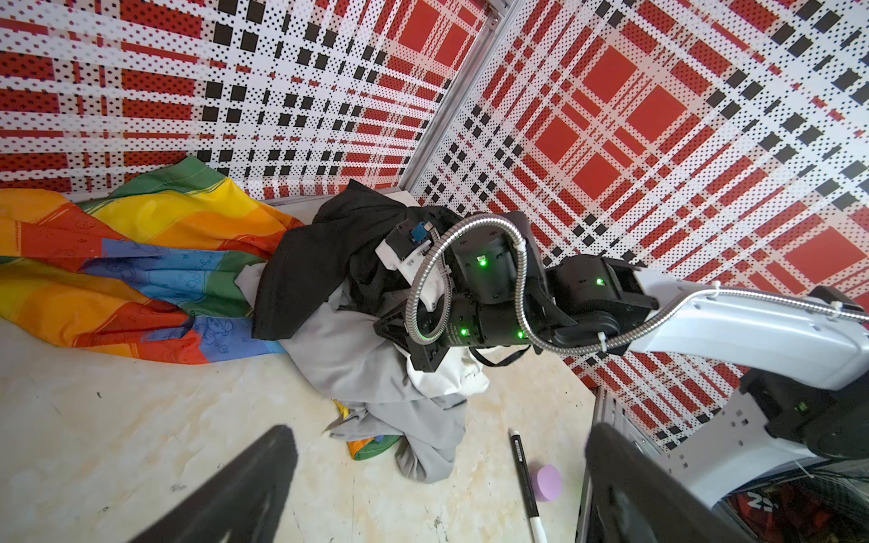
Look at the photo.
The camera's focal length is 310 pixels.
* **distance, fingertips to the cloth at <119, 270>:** 437 millimeters
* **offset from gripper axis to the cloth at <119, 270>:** left 356 millimeters and down 66 millimeters
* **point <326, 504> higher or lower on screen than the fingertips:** lower
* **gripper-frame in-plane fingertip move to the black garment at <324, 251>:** left 153 millimeters and down 79 millimeters
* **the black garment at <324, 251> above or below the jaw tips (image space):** above
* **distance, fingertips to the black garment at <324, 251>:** 364 millimeters
